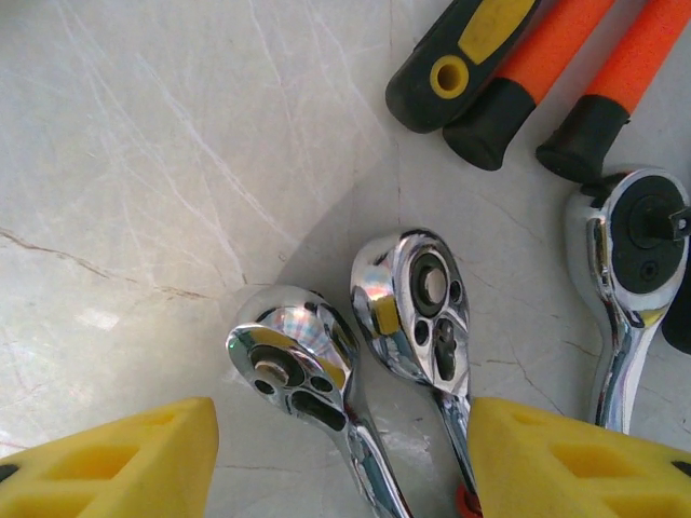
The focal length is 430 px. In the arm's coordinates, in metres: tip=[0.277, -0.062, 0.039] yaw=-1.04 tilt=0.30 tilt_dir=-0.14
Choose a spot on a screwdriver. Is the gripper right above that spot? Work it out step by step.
Screwdriver: at (459, 53)
Where the gripper would land: (338, 408)
Error right in the image ~ 0.025 m
Error up in the image ~ 0.077 m
Image right, in the arm's axes = (cos(yaw), sin(yaw)) = (cos(-1.04), sin(-1.04)) = (0.506, -0.862)
Image up, in the arm's axes = (-sin(yaw), cos(yaw)) = (0.862, 0.506)
Move = error right * image right + error up * image up = 0.025 * (0.506, -0.862) + 0.077 * (0.862, 0.506) = (0.079, 0.017) m
New position = tip + move = (0.277, -0.062) + (0.079, 0.017) = (0.356, -0.045) m
Length of the move = sqrt(0.079**2 + 0.017**2) = 0.081 m
Lined up (within 0.02 m)? 0.081 >= 0.02, so no
